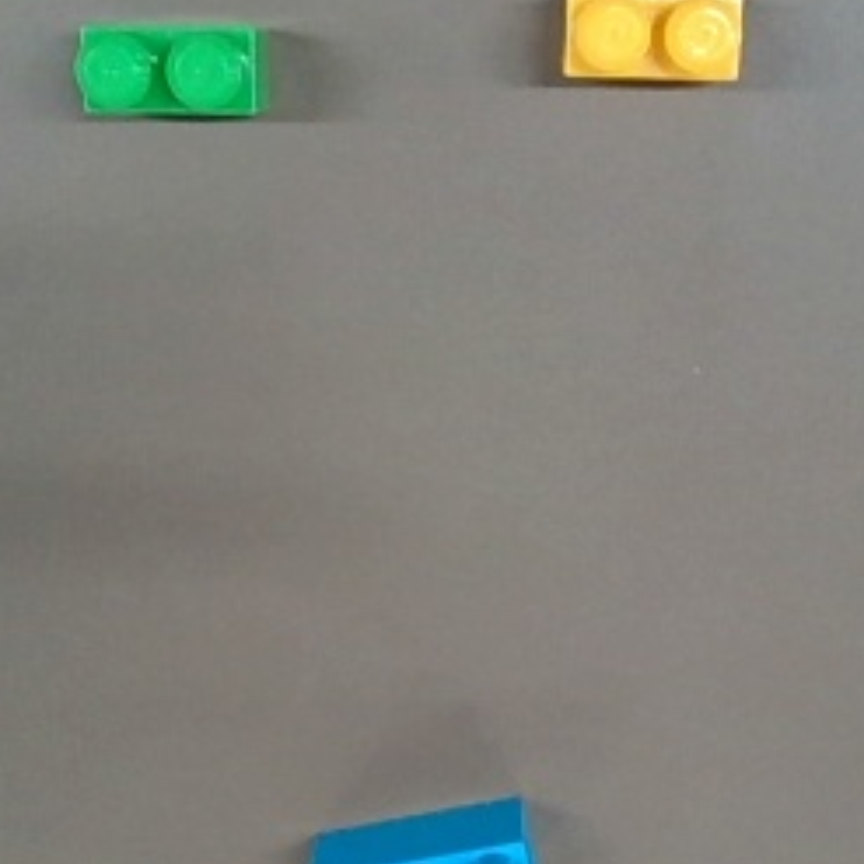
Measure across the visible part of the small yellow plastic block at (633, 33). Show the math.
Real size ≈ 6.0 cm
Endpoints: (568, 31), (740, 38)
Size in the image = √((740 - 568)² + (38 - 31)²) = 172 px
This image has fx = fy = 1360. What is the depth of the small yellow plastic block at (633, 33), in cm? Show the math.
Depth = focal length · real size / size in the image = 1360 · 6.0 / 172 = 47.4 cm
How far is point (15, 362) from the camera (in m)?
0.555
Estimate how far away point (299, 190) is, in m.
0.534
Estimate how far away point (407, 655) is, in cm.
58.9
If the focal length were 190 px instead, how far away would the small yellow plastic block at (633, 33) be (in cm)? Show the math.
Depth = focal length · real size / size in the image = 190 · 6.0 / 172 = 6.6 cm
